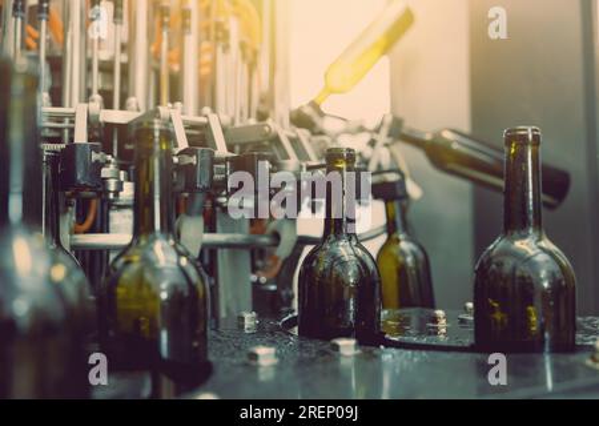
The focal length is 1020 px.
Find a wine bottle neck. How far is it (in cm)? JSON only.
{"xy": [153, 185], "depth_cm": 71.9}
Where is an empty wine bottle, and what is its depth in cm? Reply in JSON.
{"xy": [155, 281], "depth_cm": 72.1}
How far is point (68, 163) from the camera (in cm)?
87.8
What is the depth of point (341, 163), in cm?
87.4
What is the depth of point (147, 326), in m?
0.731
